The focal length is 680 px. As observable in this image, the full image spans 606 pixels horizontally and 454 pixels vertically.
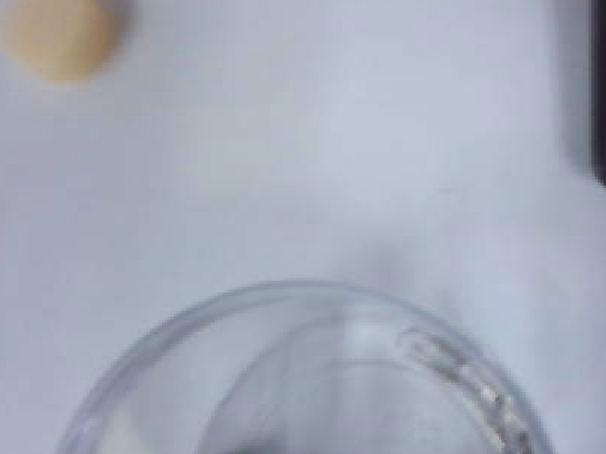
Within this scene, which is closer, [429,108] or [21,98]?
[429,108]

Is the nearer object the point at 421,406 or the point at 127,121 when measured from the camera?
the point at 421,406

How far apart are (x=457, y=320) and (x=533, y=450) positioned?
0.127 ft

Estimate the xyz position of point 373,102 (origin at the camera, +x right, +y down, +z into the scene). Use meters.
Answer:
(0.021, -0.037, 0.205)

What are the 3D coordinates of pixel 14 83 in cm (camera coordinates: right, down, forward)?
(-9.5, -4.7, 24.4)

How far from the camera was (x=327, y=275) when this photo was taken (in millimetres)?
195

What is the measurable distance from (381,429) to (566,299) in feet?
0.198

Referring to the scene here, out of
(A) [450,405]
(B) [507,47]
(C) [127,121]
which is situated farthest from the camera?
(C) [127,121]

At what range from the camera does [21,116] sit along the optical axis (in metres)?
0.240

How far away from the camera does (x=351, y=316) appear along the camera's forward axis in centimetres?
19.0

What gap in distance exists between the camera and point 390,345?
18.5cm

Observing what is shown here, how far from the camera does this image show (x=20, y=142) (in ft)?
0.779

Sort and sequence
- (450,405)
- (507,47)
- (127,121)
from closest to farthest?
(450,405)
(507,47)
(127,121)

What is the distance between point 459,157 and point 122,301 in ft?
0.357

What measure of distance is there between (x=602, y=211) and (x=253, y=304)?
101 mm

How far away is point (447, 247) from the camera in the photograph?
0.187 meters

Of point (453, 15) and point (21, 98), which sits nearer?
point (453, 15)

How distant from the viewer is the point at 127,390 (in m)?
0.204

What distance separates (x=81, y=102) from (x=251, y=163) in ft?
0.208

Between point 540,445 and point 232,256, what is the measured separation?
102 mm

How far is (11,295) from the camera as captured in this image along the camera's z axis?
0.731ft

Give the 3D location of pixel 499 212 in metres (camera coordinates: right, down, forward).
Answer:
(0.055, -0.004, 0.185)

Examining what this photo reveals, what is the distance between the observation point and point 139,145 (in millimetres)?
225
